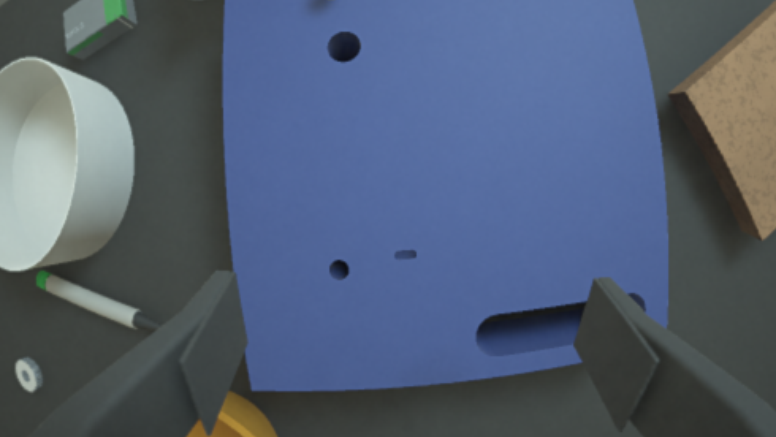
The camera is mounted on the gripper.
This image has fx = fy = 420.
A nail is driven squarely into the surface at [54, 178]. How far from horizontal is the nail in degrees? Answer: 90
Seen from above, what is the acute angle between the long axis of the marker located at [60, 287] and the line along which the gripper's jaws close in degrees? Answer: 10
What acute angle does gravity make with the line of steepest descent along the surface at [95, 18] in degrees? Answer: 89
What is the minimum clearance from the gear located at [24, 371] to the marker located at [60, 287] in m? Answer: 0.07
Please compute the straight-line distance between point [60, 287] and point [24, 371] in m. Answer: 0.11
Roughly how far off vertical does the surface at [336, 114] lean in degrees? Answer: 90
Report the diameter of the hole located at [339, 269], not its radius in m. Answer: 0.01
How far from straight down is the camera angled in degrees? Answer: 2
